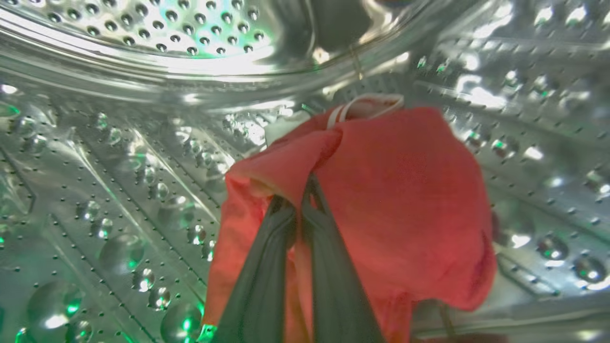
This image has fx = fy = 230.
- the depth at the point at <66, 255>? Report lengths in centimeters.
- 14.7 centimeters.
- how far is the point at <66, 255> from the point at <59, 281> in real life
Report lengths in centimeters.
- 1.7 centimeters.
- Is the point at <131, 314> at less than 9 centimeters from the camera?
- No.
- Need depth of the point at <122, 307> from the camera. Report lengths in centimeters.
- 14.7 centimeters.
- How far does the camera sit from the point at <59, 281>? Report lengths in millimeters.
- 145 millimeters.
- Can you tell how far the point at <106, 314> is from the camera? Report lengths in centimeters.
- 14.4 centimeters.
